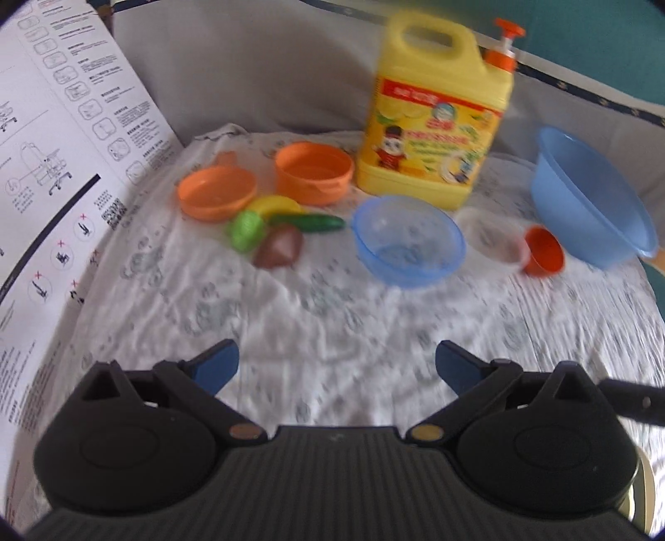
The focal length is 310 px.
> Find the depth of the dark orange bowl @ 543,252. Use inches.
12.7 in
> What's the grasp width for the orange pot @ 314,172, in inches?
3.4 in
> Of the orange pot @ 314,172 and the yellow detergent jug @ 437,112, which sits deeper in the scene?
The orange pot
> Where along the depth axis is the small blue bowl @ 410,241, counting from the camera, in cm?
32.5 cm
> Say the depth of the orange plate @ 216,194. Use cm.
33.4 cm
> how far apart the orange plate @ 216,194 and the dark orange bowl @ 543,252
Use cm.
40.3 cm
